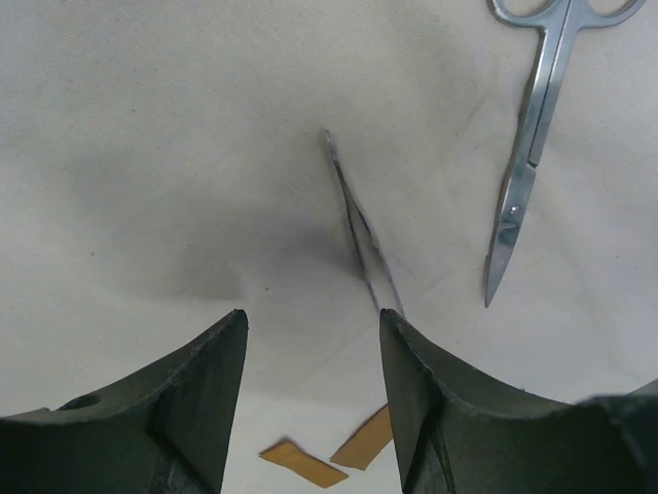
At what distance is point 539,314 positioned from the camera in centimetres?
19.0

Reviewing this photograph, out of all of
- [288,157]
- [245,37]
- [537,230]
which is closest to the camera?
[245,37]

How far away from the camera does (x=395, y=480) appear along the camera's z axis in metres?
0.254

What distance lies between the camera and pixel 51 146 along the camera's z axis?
118 millimetres

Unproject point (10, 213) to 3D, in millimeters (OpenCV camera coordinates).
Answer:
(-105, -12, 127)

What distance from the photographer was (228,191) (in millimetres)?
134

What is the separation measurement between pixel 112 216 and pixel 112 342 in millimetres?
59

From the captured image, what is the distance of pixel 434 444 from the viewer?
0.249ft

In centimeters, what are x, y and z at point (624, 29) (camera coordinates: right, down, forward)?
(9.1, -6.9, 12.4)

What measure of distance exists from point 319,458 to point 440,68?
208 mm

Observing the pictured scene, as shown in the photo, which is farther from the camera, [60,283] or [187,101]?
[60,283]

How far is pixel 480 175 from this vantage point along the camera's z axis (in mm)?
145

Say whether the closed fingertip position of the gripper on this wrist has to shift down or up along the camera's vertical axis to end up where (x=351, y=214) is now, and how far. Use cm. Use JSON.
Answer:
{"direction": "up", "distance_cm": 3.7}

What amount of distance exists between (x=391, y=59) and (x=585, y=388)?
0.715ft

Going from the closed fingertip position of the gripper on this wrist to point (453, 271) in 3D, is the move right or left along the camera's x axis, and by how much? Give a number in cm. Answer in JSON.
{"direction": "right", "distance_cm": 5.8}

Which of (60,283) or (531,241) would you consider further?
(531,241)

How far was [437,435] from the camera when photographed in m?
0.074

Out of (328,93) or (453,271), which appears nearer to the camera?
(328,93)

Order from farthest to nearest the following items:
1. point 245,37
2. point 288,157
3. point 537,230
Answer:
point 537,230 > point 288,157 > point 245,37

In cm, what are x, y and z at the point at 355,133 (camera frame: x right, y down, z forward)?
(0.6, -3.8, 13.0)

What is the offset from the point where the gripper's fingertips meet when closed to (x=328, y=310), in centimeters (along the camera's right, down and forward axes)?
(0.5, 0.1, 2.1)

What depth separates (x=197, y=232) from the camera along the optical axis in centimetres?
14.1

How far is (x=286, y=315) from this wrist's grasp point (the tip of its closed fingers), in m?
0.023

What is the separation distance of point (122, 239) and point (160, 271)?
17 millimetres

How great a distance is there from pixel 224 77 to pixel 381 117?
1.94 inches

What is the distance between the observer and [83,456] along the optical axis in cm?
4.9

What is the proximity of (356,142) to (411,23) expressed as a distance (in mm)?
38
